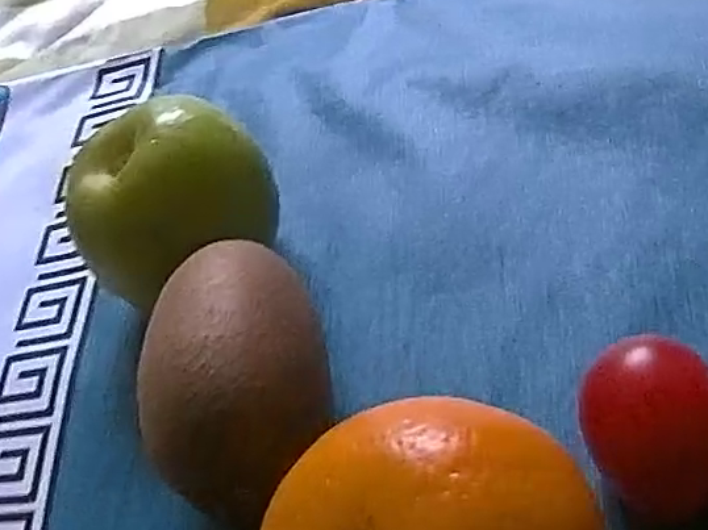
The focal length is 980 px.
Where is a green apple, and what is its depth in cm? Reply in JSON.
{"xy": [171, 197], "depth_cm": 22.2}
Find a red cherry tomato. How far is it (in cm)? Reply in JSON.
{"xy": [654, 421], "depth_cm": 17.5}
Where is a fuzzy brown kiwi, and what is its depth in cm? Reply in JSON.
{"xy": [233, 395], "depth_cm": 18.8}
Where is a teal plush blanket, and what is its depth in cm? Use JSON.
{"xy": [671, 119], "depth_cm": 24.6}
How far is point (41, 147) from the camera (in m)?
0.320
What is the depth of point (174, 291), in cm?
20.3
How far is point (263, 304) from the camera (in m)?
0.199
